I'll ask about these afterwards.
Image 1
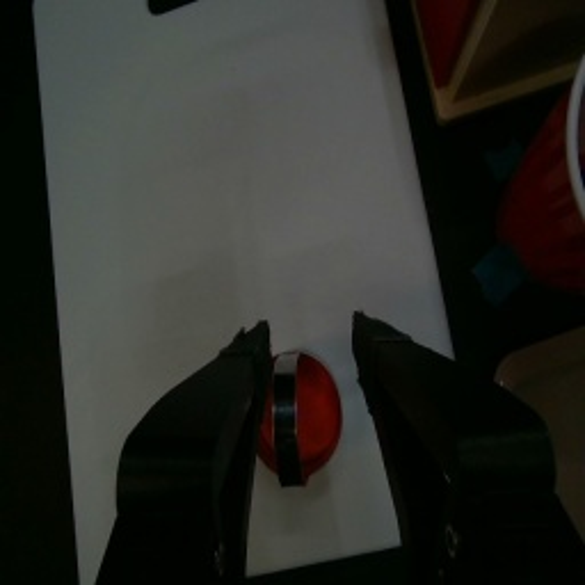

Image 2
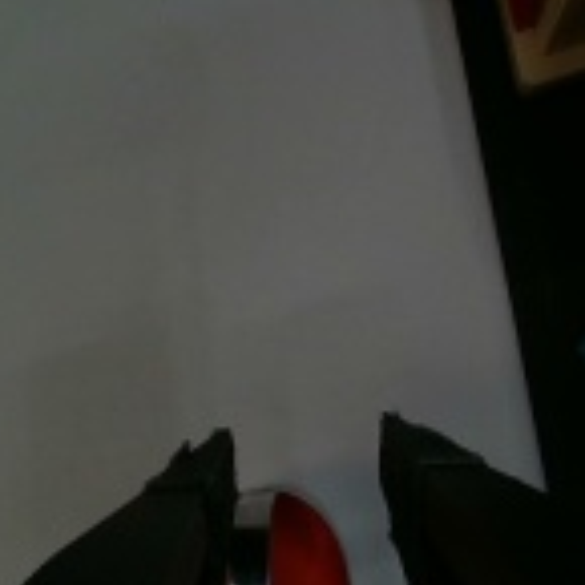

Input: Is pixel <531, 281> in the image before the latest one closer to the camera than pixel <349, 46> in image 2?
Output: Yes
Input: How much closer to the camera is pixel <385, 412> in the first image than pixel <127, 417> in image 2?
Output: 5 inches
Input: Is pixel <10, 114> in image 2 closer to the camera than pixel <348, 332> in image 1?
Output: No
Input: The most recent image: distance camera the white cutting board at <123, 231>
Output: 10 inches
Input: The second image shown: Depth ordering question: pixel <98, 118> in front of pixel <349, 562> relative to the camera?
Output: No
